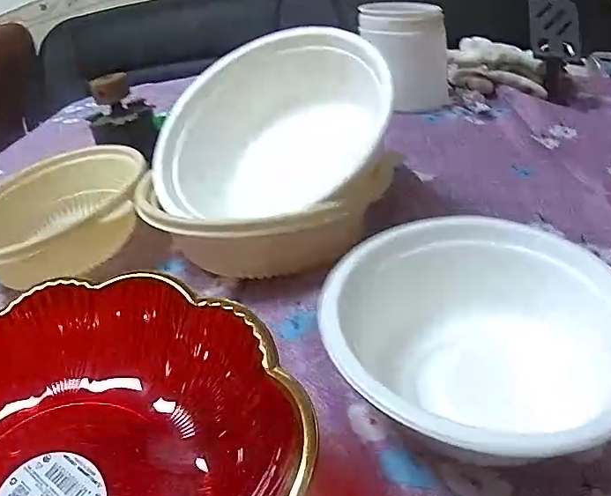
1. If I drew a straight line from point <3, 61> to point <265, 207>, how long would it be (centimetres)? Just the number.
178.7
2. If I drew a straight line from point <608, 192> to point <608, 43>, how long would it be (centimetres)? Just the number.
128.0
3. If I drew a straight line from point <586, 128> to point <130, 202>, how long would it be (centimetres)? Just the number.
42.9
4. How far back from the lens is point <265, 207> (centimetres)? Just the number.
33.9
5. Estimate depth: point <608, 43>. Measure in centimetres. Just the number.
131.3
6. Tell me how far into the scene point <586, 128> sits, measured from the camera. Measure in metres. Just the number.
0.486
